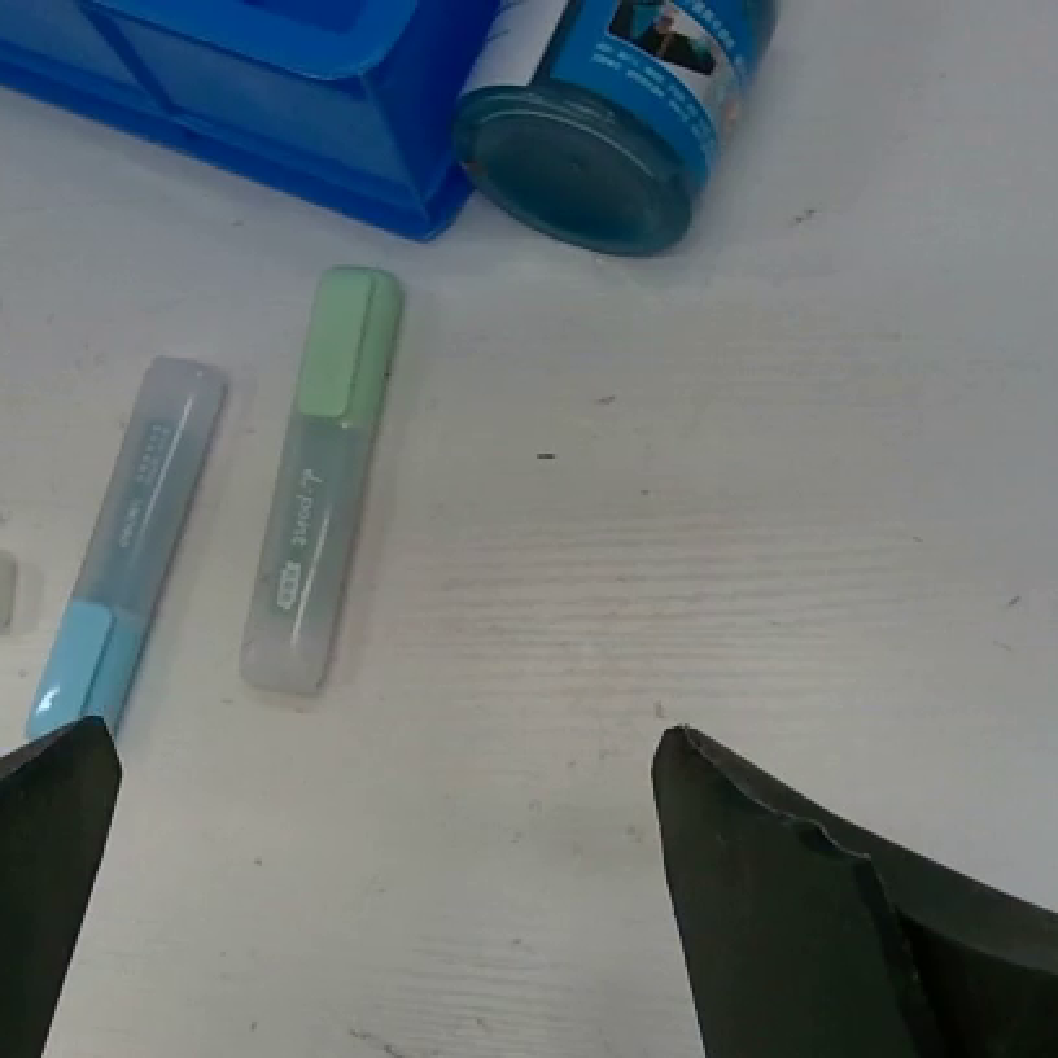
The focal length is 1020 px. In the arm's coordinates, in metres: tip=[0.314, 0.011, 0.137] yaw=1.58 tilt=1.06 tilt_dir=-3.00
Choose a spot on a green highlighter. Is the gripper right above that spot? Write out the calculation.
Green highlighter: pixel (322, 481)
Spot straight below the gripper: (507, 774)
Error right in the image ~ -0.047 m
Error up in the image ~ 0.077 m
Image right, in the arm's axes = (cos(yaw), sin(yaw)) = (cos(1.58), sin(1.58)) = (-0.009, 1.000)
Image up, in the arm's axes = (-sin(yaw), cos(yaw)) = (-1.000, -0.009)
Move = error right * image right + error up * image up = -0.047 * (-0.009, 1.000) + 0.077 * (-1.000, -0.009) = (-0.077, -0.048) m
New position = tip + move = (0.314, 0.011) + (-0.077, -0.048) = (0.237, -0.037) m
Distance to move = sqrt((-0.077)**2 + (-0.048)**2) = 0.091 m
Lined up (within 0.02 m)? 0.091 >= 0.02, so no
